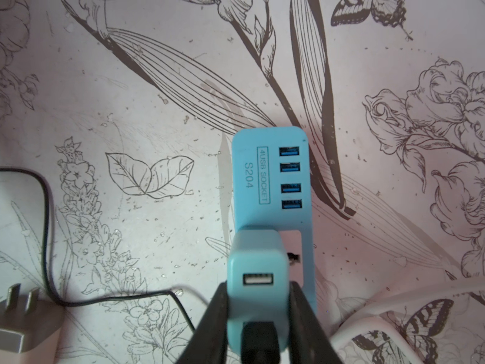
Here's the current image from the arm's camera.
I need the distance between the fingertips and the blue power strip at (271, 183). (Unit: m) About 0.059 m
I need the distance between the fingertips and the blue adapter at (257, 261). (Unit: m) About 0.022 m
